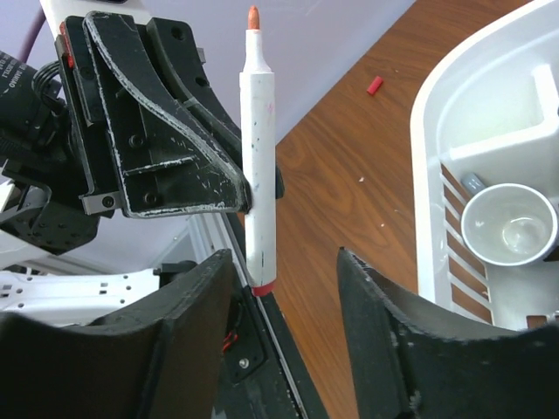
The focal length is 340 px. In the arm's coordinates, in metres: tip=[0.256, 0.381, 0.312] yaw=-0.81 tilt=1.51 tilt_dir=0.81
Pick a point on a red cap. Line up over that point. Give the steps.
Red cap: at (258, 291)
Spot straight below the gripper: (283, 256)
Gap right in the image ≈ -0.013 m
Gap up in the image ≈ -0.014 m
Image right, in the arm's axes = (cos(yaw), sin(yaw)) = (cos(-0.81), sin(-0.81)) = (0.689, -0.724)
Image up, in the arm's axes = (-sin(yaw), cos(yaw)) = (0.724, 0.689)
Move = gap right * image right + gap up * image up = -0.013 * (0.689, -0.724) + (-0.014) * (0.724, 0.689) = (-0.019, 0.000) m
Goal = tip + move = (0.256, 0.381) + (-0.019, 0.000) = (0.237, 0.381) m
Distance to move = sqrt((-0.019)^2 + 0.000^2) = 0.019 m
Lined up to begin with (within 0.02 m)? 0.019 < 0.02, so yes
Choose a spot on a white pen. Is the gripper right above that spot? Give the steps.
White pen: at (257, 82)
Spot straight below the gripper: (283, 256)
Gap right in the image ≈ 0.032 m (as if seen from straight overhead; perspective puts the point's pixel left of the landing spot)
Gap up in the image ≈ 0.033 m
Image right, in the arm's axes = (cos(yaw), sin(yaw)) = (cos(-0.81), sin(-0.81)) = (0.689, -0.724)
Image up, in the arm's axes = (-sin(yaw), cos(yaw)) = (0.724, 0.689)
Move = gap right * image right + gap up * image up = 0.032 * (0.689, -0.724) + 0.033 * (0.724, 0.689) = (0.046, 0.000) m
Goal = tip + move = (0.256, 0.381) + (0.046, 0.000) = (0.302, 0.381) m
Distance to move = sqrt(0.046^2 + 0.000^2) = 0.046 m
Lined up (within 0.02 m)? 0.046 >= 0.02, so no
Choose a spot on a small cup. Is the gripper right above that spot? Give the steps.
Small cup: at (509, 220)
Spot straight below the gripper: (283, 256)
Gap right in the image ≈ 0.086 m
Gap up in the image ≈ 0.120 m
Image right, in the arm's axes = (cos(yaw), sin(yaw)) = (cos(-0.81), sin(-0.81)) = (0.689, -0.724)
Image up, in the arm's axes = (-sin(yaw), cos(yaw)) = (0.724, 0.689)
Move = gap right * image right + gap up * image up = 0.086 * (0.689, -0.724) + 0.120 * (0.724, 0.689) = (0.146, 0.020) m
Goal = tip + move = (0.256, 0.381) + (0.146, 0.020) = (0.402, 0.401) m
Distance to move = sqrt(0.146^2 + 0.020^2) = 0.147 m
Lined up (within 0.02 m)? 0.147 >= 0.02, so no
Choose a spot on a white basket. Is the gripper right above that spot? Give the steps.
White basket: at (486, 120)
Spot straight below the gripper: (283, 256)
Gap right in the image ≈ 0.103 m
Gap up in the image ≈ 0.194 m
Image right, in the arm's axes = (cos(yaw), sin(yaw)) = (cos(-0.81), sin(-0.81)) = (0.689, -0.724)
Image up, in the arm's axes = (-sin(yaw), cos(yaw)) = (0.724, 0.689)
Move = gap right * image right + gap up * image up = 0.103 * (0.689, -0.724) + 0.194 * (0.724, 0.689) = (0.211, 0.059) m
Goal = tip + move = (0.256, 0.381) + (0.211, 0.059) = (0.467, 0.440) m
Distance to move = sqrt(0.211^2 + 0.059^2) = 0.219 m
Lined up (within 0.02 m)? 0.219 >= 0.02, so no
